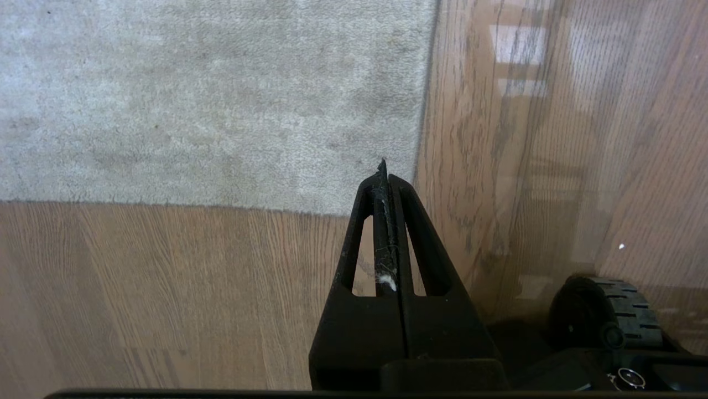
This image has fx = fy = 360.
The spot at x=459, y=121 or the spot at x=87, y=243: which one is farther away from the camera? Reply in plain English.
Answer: I'd go with the spot at x=87, y=243.
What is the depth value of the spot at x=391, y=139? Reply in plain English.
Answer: It's about 0.44 m away.
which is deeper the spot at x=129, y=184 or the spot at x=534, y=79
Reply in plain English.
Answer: The spot at x=129, y=184.
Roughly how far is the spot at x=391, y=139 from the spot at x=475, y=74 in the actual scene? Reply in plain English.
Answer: They're about 0.13 m apart.
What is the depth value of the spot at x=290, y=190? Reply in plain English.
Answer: 0.47 m from the camera.
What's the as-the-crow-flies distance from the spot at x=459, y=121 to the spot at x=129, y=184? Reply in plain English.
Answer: Close to 0.45 m.
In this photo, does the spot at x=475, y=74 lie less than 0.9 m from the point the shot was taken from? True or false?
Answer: True.
